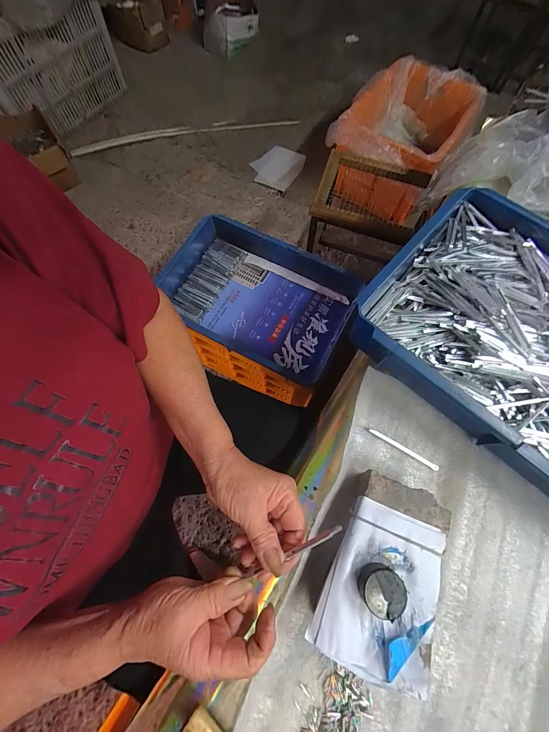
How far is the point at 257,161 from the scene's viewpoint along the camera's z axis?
3.684 ft

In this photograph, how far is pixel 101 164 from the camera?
111.2 cm

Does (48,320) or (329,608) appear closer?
(48,320)

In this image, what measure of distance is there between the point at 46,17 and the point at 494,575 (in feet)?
5.049

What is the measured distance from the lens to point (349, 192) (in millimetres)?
1053

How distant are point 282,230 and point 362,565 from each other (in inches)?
42.02

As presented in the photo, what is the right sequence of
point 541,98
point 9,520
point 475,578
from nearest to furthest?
point 9,520 → point 475,578 → point 541,98

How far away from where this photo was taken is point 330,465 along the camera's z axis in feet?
1.184

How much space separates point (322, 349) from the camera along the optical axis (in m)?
0.689

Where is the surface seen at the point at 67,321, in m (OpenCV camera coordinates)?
(-0.141, -0.030, 0.204)

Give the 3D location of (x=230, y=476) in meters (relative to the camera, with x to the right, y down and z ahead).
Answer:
(-0.039, 0.097, 0.265)

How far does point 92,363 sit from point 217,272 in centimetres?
54.8

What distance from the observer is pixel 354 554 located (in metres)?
0.291

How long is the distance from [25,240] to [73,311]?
0.163 feet

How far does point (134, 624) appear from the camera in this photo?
0.229m

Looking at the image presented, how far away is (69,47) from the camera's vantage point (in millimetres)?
932

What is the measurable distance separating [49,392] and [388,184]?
111.5 centimetres

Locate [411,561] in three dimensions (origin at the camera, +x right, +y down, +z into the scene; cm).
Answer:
(13.2, 18.9, 28.9)

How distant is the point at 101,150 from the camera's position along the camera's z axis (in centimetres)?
108.5

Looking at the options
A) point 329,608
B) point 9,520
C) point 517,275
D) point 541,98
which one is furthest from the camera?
point 541,98

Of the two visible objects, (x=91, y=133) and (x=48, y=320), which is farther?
(x=91, y=133)

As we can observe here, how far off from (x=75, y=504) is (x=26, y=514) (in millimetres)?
35

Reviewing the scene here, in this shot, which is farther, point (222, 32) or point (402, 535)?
point (222, 32)
